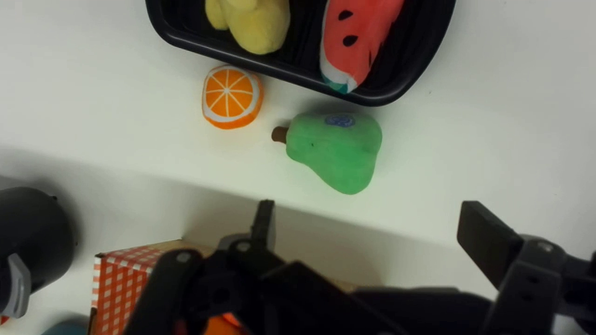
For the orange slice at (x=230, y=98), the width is 5 cm.
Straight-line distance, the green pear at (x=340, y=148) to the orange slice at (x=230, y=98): 10 cm.
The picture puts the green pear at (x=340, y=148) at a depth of 27 cm.
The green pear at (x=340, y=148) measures 8 cm across.
